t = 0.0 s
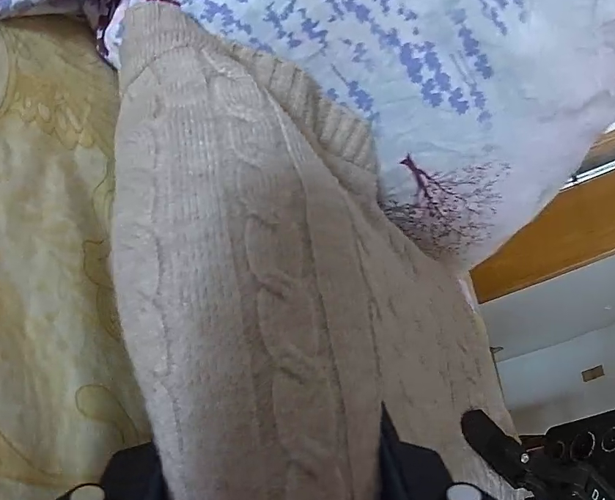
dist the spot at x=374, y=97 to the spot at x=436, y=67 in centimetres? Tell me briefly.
About 3.7 cm.
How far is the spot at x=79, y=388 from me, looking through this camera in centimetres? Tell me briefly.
Depth: 10.6 cm.
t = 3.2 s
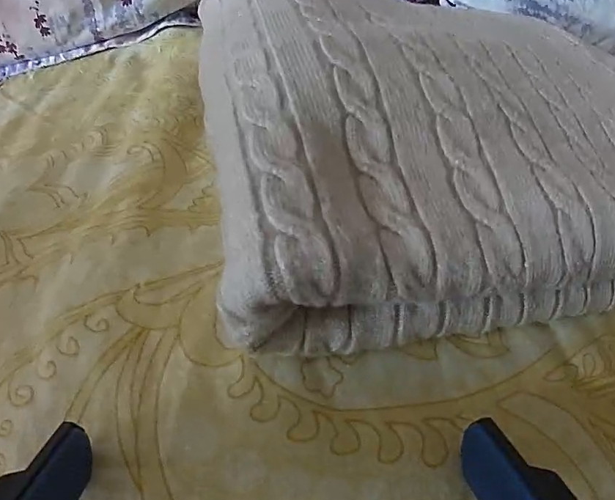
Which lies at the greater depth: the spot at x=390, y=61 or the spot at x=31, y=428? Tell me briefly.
The spot at x=390, y=61 lies farther out.
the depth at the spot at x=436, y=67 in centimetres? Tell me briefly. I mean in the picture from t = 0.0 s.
Close to 20.3 cm.
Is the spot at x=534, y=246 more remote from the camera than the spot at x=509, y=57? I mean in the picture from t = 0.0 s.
yes
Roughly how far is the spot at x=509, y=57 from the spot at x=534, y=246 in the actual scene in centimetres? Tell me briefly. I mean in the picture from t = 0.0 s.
Roughly 152.3 cm.
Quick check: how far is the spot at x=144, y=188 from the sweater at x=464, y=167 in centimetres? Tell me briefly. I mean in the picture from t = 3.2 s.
Close to 12.3 cm.
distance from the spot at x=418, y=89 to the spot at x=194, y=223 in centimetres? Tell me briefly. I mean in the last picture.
Somewhere around 9.2 cm.
